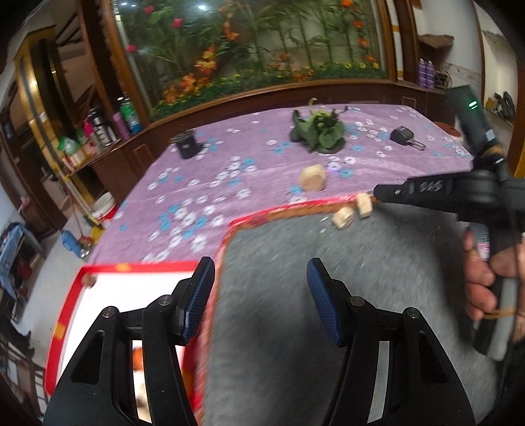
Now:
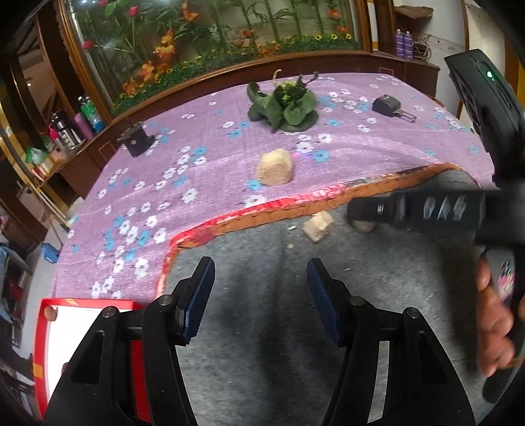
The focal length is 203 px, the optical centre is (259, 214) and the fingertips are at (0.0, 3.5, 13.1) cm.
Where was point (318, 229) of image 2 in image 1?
[342, 218]
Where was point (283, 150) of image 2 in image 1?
[319, 166]
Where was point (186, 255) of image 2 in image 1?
[243, 233]
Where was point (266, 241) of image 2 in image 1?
[306, 226]
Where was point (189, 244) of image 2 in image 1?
[246, 226]
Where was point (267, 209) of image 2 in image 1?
[306, 206]
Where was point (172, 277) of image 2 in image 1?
[229, 249]
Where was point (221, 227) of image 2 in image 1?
[272, 215]
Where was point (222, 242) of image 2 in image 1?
[273, 225]
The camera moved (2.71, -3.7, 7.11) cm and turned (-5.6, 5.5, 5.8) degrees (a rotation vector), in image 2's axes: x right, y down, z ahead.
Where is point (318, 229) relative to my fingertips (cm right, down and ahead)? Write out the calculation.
Match in image 1: (342, 218)
Lens distortion: small
Corrected for the turn = (342, 218) rotated by (5.6, -5.5, -5.8) degrees = (319, 191)
Shift in y = 191 − 229 = -38 px
Pixels from centre = 191 − 214 = -23 px
Depth = (focal length × move down − pixels from centre × move ahead) ÷ shift = (203 × (-3.7) − (-23) × 7.11) ÷ (-38) = (-751.1 − (-163.53)) ÷ (-38) = -587.57 ÷ (-38) = 15.5 cm
Right of the camera = (x − centre x) × depth ÷ focal length = (318 − 259) × 15.5 ÷ 203 = 4.5 cm
Down from the camera = (y − centre y) × depth ÷ focal length = (229 − 214) × 15.5 ÷ 203 = 1.1 cm
From the fingertips = (right, down, depth) − fingertips = (4.5, 1.1, 15.5) − (0.0, 3.5, 13.1) = (4.5, -2.4, 2.4) cm
Between the fingers? no
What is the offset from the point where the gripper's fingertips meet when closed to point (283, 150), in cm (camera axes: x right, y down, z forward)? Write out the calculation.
Match in image 1: (319, 166)
Lens distortion: too large to triangulate
Depth by eye ≈ 21.4 cm
Right of the camera ≈ 2.5 cm
Down from the camera ≈ -6.9 cm
From the fingertips = (right, down, depth) − fingertips = (2.5, -6.9, 21.4) − (0.0, 3.5, 13.1) = (2.5, -10.4, 8.3) cm
Between the fingers? no
